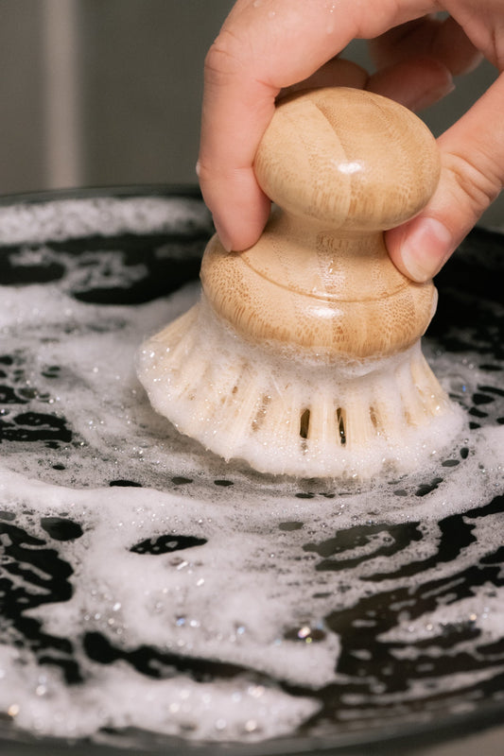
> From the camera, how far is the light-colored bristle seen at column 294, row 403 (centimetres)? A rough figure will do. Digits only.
25
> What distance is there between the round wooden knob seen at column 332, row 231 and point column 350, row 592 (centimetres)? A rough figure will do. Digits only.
7
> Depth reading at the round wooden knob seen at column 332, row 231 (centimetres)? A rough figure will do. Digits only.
24
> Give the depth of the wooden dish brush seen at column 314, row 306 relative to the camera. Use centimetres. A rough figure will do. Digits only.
24
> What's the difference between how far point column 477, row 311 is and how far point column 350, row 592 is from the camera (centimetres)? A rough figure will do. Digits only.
9
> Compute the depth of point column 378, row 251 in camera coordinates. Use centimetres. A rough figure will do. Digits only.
25
